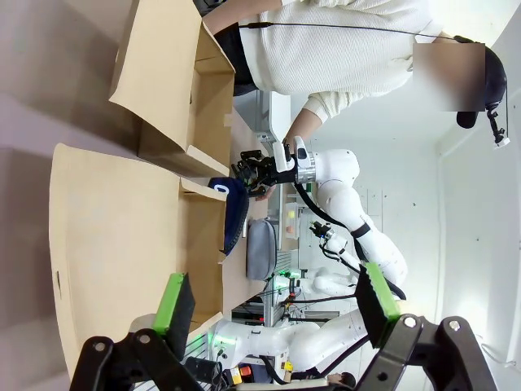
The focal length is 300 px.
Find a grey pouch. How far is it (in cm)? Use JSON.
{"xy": [261, 252], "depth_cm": 99.2}
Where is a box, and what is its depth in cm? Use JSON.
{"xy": [174, 75], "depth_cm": 35.7}
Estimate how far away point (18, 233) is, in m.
0.228
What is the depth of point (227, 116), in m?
0.603
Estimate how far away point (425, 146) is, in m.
3.346
